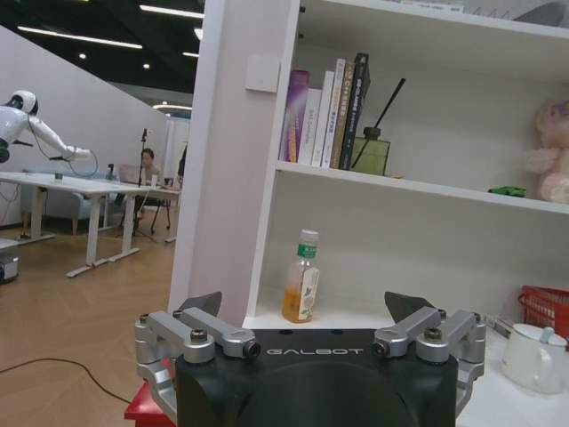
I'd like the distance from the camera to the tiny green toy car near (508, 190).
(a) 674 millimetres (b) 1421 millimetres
a
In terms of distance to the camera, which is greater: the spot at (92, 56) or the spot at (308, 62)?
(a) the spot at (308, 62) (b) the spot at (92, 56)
b
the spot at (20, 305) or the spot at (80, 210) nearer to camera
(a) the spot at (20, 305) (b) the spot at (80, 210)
a
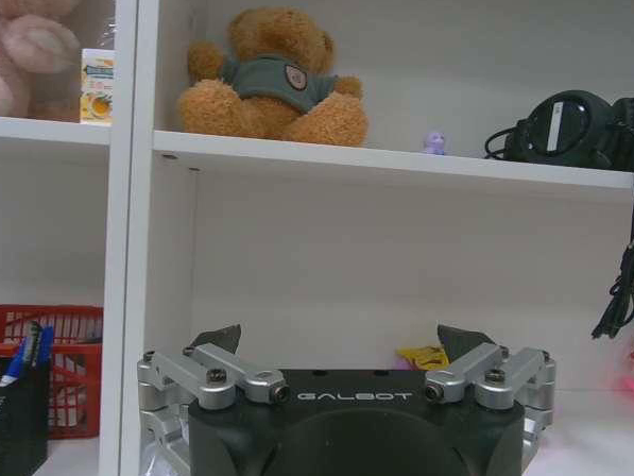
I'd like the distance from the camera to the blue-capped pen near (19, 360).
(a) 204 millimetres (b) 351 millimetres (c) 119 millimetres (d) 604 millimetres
b
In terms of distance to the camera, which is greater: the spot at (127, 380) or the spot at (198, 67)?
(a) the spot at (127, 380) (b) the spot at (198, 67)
b
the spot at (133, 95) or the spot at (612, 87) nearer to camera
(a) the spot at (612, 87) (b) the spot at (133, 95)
b
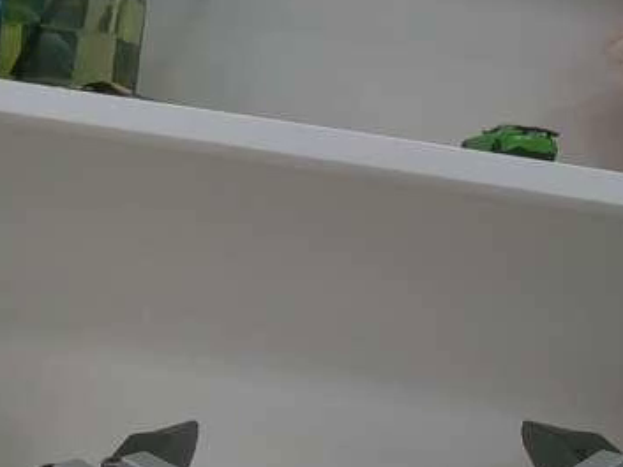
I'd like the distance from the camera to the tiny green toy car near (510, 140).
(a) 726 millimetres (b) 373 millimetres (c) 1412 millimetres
b
